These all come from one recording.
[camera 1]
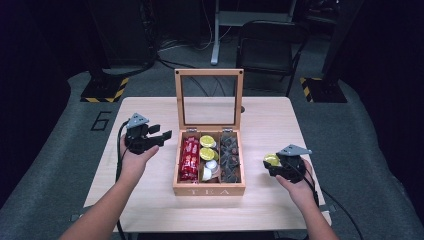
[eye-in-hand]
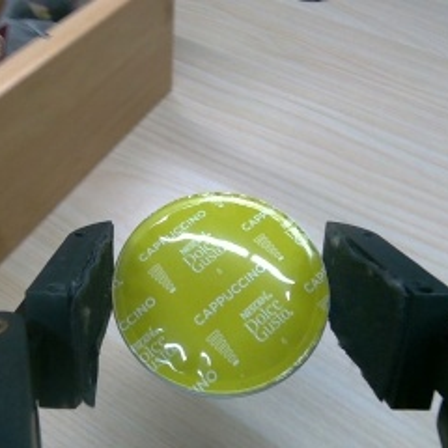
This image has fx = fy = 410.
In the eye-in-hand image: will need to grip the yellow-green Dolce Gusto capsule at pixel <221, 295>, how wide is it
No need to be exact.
5 centimeters.
